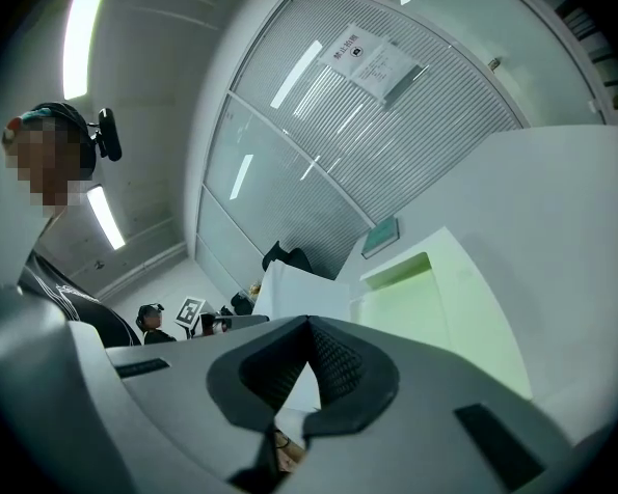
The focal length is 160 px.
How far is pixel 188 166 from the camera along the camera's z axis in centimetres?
169.3

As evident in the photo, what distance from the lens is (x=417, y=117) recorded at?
575 mm

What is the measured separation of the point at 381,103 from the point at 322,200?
0.716 meters

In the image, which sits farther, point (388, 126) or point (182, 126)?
point (182, 126)

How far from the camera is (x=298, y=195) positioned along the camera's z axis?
1160mm

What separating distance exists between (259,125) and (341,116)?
0.663 m

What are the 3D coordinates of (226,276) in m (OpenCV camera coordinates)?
(-1.421, 0.520, 2.534)

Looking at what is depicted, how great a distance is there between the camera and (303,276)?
371 mm

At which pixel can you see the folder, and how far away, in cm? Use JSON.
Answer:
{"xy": [438, 312], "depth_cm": 20.5}

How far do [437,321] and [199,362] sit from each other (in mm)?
297

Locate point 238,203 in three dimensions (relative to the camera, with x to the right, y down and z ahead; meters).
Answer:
(-0.742, -0.449, 1.535)

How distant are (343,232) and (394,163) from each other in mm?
577

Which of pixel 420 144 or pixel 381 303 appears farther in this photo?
pixel 420 144

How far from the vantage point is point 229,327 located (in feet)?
0.898

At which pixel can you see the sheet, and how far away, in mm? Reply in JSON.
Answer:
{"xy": [294, 292], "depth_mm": 343}

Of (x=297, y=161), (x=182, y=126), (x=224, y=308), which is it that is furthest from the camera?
(x=224, y=308)

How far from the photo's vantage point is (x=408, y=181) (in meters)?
0.760

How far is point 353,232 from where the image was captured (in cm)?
109.4

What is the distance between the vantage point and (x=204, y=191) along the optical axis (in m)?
1.751
